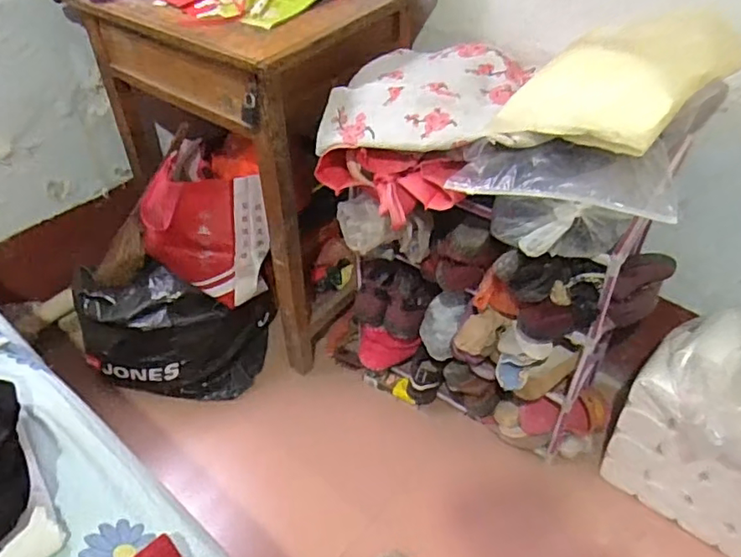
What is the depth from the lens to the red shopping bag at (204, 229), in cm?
121.4
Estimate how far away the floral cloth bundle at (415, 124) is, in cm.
93.7
